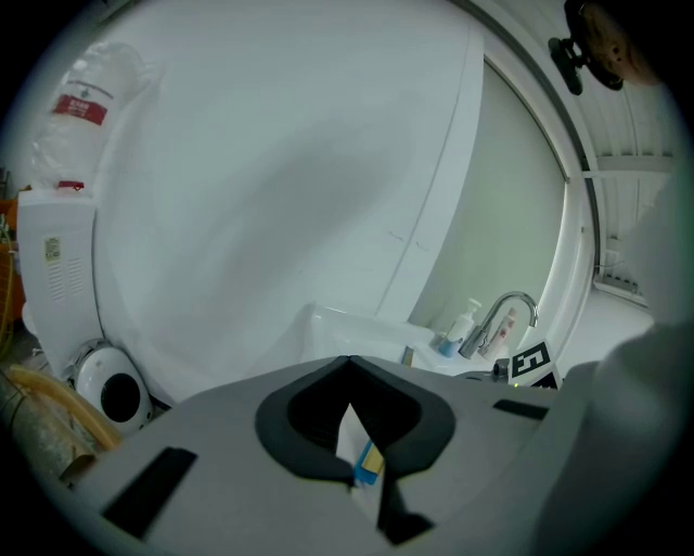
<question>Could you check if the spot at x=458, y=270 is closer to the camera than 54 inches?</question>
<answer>Yes</answer>
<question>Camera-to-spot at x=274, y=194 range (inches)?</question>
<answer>Approx. 11.1 inches</answer>
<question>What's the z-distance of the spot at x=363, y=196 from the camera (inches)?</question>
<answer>Approx. 12.3 inches</answer>
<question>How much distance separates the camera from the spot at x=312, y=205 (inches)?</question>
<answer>Approx. 11.8 inches</answer>
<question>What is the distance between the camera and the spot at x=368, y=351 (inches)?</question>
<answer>Approx. 13.1 inches</answer>
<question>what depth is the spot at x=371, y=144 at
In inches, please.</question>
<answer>Approx. 11.2 inches</answer>
